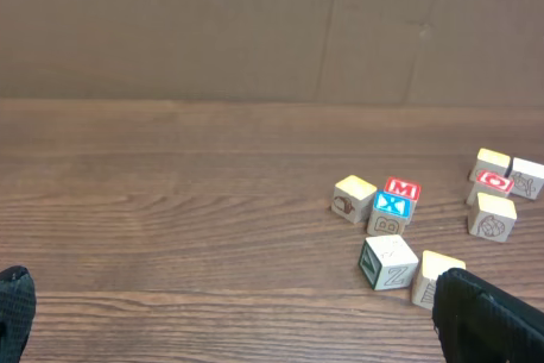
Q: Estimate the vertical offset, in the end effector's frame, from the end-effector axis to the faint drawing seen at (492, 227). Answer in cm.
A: Down: 14.5 centimeters.
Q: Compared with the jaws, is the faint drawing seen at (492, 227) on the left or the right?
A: Right.
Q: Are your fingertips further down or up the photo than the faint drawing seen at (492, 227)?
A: Down.
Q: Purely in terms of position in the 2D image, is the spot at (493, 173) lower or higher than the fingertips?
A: Higher.
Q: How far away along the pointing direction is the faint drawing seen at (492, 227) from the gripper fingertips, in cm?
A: 21.6 centimeters.
